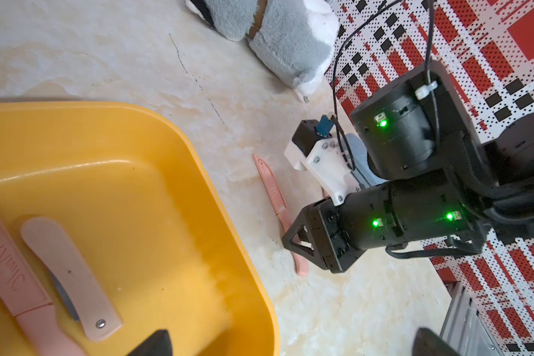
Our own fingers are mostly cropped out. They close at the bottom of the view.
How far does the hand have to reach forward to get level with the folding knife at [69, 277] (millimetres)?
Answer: 80 millimetres
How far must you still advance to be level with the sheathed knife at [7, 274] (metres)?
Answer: 0.069 metres
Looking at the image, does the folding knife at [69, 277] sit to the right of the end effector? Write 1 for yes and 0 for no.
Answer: 0
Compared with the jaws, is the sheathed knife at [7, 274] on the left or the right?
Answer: Left
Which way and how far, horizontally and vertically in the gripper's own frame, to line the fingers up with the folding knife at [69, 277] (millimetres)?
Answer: Left: 164 millimetres, then down: 45 millimetres
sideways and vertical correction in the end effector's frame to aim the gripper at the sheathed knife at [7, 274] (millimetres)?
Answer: Left: 192 millimetres, then down: 31 millimetres
